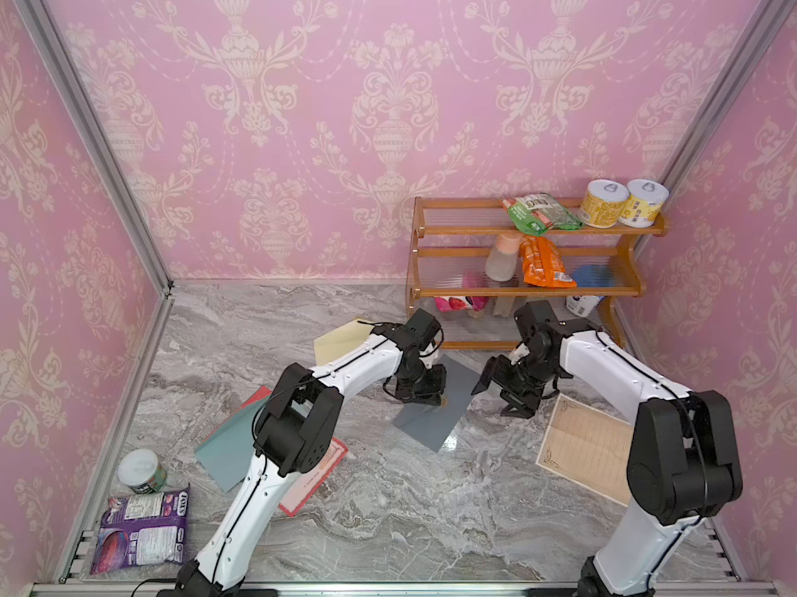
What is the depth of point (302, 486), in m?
0.886
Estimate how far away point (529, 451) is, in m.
0.931
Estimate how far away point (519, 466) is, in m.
0.916
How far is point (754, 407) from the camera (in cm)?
82.2
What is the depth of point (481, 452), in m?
0.933
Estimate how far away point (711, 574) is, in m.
0.796
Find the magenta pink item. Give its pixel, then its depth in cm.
(442, 303), 110.4 cm
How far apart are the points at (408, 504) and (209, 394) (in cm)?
48.1
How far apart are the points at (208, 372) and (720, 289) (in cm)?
106.7
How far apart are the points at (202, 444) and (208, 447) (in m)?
0.013
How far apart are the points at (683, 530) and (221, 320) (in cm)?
97.8
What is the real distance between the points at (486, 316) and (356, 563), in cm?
63.7
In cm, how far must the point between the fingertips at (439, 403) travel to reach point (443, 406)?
1.2
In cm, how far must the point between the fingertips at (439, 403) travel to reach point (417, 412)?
5.4
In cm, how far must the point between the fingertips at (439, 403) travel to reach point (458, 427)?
6.4
